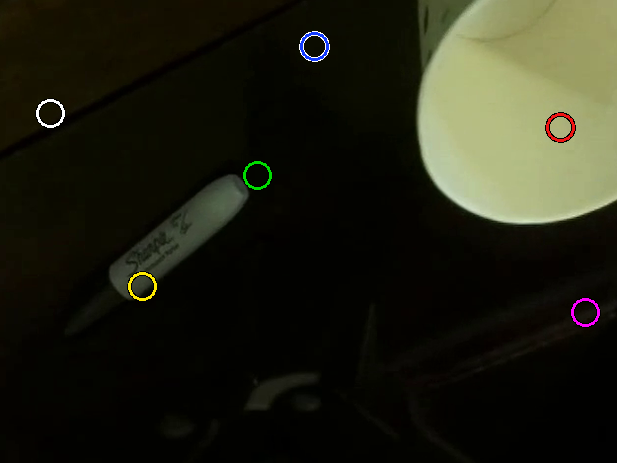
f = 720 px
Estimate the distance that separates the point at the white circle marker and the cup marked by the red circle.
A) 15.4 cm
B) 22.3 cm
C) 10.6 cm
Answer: B
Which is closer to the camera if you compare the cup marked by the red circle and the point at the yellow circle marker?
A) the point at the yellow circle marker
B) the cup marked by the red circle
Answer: B
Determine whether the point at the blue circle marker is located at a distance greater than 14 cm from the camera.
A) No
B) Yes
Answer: B
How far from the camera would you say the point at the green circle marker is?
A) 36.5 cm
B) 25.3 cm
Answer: A
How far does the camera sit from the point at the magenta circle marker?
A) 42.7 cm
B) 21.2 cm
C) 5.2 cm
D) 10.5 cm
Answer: A
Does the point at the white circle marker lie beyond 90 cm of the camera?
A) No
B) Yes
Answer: A
